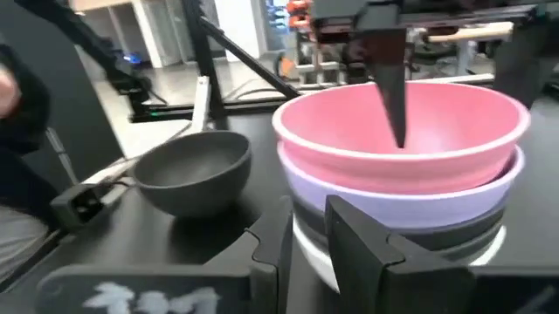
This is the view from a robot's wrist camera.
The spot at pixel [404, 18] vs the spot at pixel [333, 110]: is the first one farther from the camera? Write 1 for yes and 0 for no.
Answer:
0
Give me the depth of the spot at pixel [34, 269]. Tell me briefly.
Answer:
Looks like 31.5 cm.
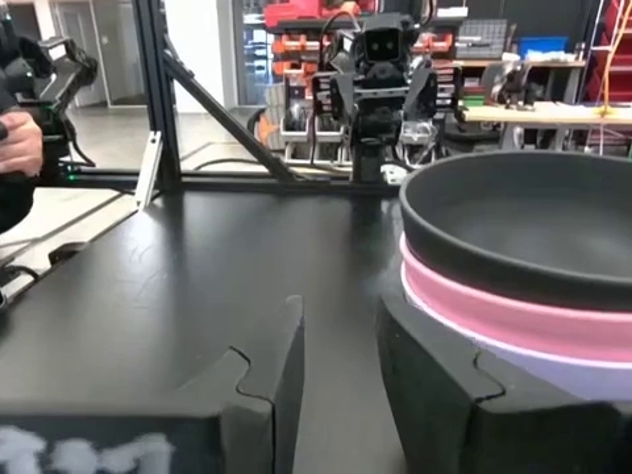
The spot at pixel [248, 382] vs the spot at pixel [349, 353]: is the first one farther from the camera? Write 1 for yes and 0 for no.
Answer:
0
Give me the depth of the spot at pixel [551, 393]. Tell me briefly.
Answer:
Looks like 6.1 cm.
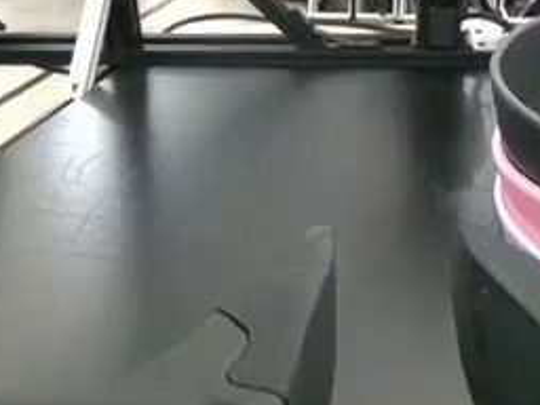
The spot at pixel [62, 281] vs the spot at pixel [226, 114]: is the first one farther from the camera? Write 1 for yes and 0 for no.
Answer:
0
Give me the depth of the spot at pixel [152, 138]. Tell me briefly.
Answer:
Looks like 59.3 cm.
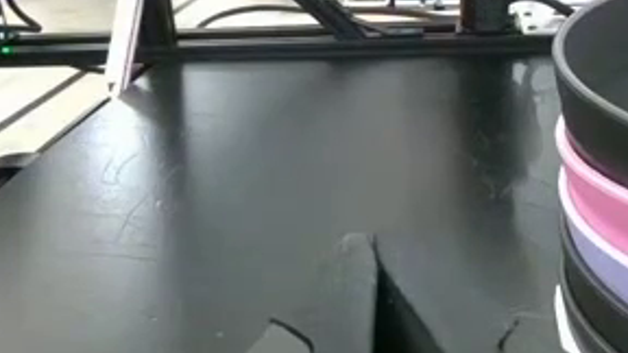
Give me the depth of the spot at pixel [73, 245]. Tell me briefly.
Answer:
Looks like 45.0 cm.
